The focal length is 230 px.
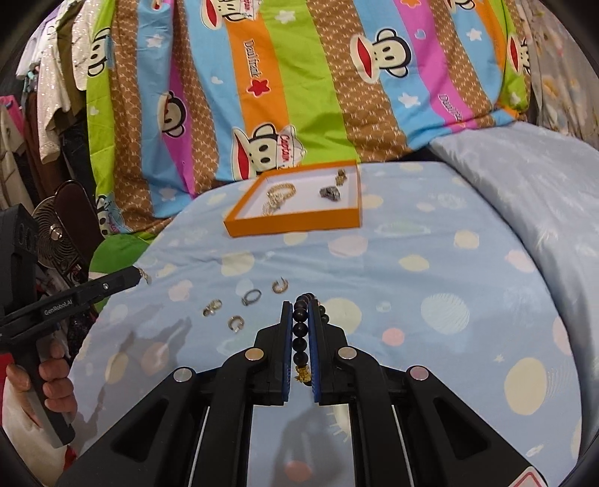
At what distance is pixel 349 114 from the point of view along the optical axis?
0.539m

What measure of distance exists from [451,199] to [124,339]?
551 millimetres

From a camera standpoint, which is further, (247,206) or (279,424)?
(247,206)

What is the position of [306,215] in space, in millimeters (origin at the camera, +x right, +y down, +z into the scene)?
(8, -51, 317)

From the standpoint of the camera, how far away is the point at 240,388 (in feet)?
0.205

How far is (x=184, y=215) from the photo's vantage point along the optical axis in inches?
20.47

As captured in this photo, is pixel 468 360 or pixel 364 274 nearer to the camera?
pixel 468 360

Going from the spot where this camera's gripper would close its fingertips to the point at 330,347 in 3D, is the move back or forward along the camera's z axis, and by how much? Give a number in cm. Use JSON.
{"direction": "back", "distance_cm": 4.5}

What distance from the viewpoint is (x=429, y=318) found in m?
0.183

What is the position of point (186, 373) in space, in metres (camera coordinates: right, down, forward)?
(-0.039, 0.042, 0.065)

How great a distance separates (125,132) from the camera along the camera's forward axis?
497mm

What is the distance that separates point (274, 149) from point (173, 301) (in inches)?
19.33

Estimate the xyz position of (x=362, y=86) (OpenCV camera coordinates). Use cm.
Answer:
(17.9, -48.0, 52.9)

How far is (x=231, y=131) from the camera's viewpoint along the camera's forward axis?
23.38 inches

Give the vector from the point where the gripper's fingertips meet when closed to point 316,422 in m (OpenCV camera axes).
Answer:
(0.011, 0.093, 0.013)

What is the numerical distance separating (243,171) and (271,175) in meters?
0.173

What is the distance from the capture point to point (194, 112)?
2.112ft

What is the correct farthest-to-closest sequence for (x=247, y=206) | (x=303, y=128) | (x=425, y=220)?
(x=303, y=128) > (x=247, y=206) > (x=425, y=220)

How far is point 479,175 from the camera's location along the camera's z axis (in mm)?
293

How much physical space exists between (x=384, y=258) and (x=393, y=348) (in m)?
0.113

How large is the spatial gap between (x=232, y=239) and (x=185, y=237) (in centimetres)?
12.9

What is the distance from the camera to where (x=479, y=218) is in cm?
26.2

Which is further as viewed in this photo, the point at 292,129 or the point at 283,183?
the point at 292,129

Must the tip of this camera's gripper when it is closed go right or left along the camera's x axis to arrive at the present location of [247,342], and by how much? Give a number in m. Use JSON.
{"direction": "left", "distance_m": 0.055}

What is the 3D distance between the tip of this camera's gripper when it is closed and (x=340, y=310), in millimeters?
99

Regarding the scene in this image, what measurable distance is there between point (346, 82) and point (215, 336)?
0.686m

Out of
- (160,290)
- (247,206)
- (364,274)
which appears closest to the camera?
(364,274)
